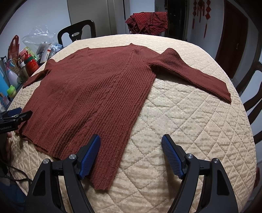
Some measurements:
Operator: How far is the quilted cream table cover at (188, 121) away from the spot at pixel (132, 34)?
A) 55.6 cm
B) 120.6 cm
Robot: A
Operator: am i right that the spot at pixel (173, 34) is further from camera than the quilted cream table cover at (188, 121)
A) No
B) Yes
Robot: B
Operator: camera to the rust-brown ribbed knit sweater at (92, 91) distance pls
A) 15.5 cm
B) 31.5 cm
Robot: A
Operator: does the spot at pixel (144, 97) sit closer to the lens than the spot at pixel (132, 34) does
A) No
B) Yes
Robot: B
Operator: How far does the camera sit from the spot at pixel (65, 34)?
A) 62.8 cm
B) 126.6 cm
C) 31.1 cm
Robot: A
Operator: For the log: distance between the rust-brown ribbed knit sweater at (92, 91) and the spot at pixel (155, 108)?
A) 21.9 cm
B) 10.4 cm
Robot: B
